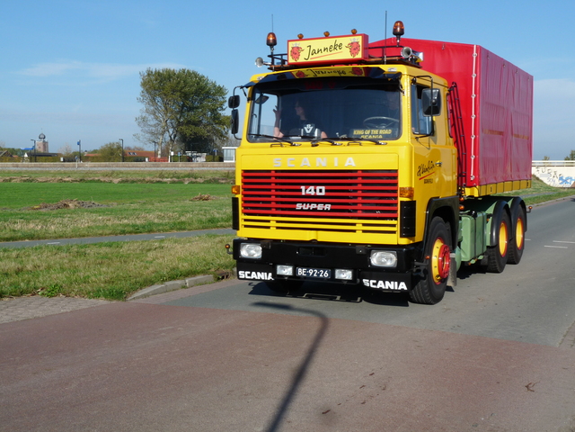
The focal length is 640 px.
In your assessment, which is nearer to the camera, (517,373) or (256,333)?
(517,373)

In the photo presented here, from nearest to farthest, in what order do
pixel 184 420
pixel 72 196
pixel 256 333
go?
pixel 184 420 < pixel 256 333 < pixel 72 196

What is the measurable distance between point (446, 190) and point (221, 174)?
198 ft

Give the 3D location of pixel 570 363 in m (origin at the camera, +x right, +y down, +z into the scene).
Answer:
(2.58, 1.34, 5.81)

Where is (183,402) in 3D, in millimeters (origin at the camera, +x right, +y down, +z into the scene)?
(-761, 1368, 4672)

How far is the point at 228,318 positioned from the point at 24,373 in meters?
2.60

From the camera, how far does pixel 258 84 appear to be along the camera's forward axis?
827 centimetres

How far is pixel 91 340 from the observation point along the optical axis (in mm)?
6484

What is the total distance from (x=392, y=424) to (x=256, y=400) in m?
1.04

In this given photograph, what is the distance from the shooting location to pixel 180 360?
5746mm

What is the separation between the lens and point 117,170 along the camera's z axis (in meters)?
76.8

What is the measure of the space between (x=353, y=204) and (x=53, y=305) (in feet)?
13.4

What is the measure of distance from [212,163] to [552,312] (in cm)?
7284

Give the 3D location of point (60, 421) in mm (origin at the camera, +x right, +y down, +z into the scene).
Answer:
(-1547, 1400, 4344)

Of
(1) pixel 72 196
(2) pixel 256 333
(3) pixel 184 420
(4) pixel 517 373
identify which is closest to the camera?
(3) pixel 184 420

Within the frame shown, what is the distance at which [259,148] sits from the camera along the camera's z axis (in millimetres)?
7973

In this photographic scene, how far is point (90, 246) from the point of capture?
44.0 ft

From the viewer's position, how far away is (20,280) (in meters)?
9.41

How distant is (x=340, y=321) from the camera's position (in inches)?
288

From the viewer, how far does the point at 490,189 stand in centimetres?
1052

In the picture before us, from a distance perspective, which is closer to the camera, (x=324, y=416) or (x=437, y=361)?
(x=324, y=416)

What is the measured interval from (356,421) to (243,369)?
141 cm

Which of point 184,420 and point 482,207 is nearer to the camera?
point 184,420
